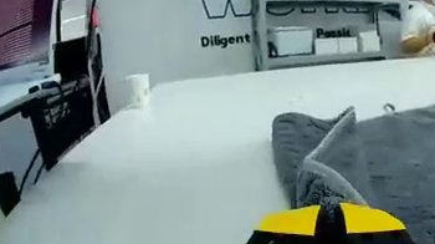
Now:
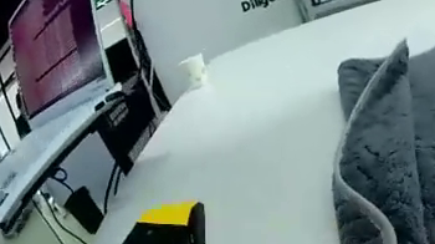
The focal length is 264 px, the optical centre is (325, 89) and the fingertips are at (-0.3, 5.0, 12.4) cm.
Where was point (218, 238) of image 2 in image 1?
out of view
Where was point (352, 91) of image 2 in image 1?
[285, 144]
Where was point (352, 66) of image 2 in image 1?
[289, 120]
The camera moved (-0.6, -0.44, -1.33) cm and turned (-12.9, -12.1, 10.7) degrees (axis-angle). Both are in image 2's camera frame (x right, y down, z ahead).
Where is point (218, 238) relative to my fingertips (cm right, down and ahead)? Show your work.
In image 1: out of view, so can't triangulate
Estimated depth ≈ 18.1 cm
Right of the camera ≈ -8.9 cm
Down from the camera ≈ 12.4 cm
From the fingertips = (right, down, depth) - fingertips = (-8.9, 12.4, 18.1) - (-0.3, 5.0, 12.4) = (-8.6, 7.4, 5.7) cm
Would the fingertips close on that exact spot? no
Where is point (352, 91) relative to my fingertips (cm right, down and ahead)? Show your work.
In image 1: (285, 144)
Lens distortion: small
With the camera's turn undone = (285, 144) rotated by (12.9, 12.1, -10.7) degrees = (346, 85)
Disparity in x = 346 - 352 = -6 px, too small to triangulate
Estimated depth ≈ 32.4 cm
Right of the camera = (x - centre x) · depth / focal length = (352 - 325) · 32.4 / 264 = 3.3 cm
Down from the camera = (y - centre y) · depth / focal length = (91 - 89) · 32.4 / 264 = 0.2 cm
From the fingertips = (right, down, depth) - fingertips = (3.3, 0.2, 32.4) - (-0.3, 5.0, 12.4) = (3.6, -4.8, 20.0) cm
Would the fingertips close on that exact spot? no
